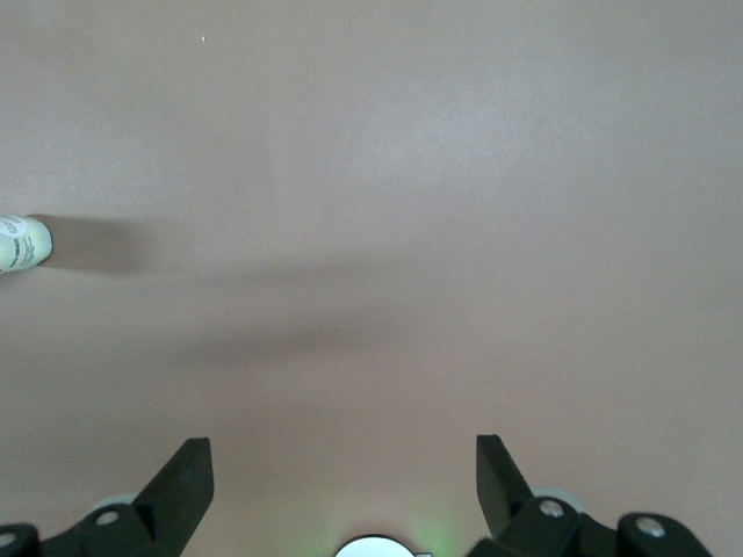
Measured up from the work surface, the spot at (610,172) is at 0.0 inches.
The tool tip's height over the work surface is 18.7 inches.
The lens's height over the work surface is 24.6 inches.
